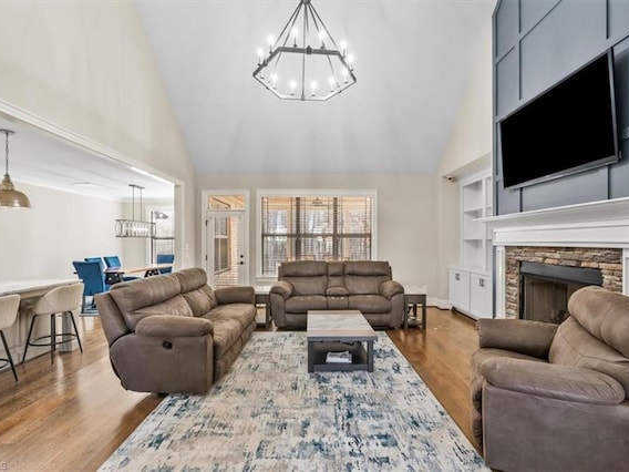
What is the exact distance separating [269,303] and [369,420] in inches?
109

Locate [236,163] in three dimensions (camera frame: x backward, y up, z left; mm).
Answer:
(-6585, 1375, 1484)

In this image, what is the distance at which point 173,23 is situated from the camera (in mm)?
4565

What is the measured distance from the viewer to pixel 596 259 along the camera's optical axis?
282cm

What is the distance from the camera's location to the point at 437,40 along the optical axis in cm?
468

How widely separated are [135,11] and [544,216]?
5.29 meters

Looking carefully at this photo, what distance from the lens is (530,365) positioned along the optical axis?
1.83 metres

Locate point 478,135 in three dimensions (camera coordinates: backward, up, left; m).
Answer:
(-5.00, 1.44, -2.37)

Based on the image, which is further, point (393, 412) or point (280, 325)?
point (280, 325)

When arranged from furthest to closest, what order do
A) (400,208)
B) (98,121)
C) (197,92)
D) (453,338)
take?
1. (400,208)
2. (197,92)
3. (453,338)
4. (98,121)

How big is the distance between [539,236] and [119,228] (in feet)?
25.5

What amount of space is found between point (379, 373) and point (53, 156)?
507 centimetres

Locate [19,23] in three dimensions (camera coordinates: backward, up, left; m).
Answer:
(-2.73, 1.67, 2.33)

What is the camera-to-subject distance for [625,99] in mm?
2551

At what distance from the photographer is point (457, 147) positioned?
573 cm

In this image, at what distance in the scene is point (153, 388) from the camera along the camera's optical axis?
2.80 m

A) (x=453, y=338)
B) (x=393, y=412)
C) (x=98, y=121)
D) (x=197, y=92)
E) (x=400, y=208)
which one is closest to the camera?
(x=393, y=412)

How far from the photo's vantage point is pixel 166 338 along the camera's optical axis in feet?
9.15

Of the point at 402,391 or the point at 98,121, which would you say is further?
the point at 98,121

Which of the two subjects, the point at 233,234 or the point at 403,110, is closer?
the point at 403,110

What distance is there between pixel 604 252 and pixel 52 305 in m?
5.15

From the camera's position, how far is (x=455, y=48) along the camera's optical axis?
4746mm

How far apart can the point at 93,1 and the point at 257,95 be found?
2.29 m
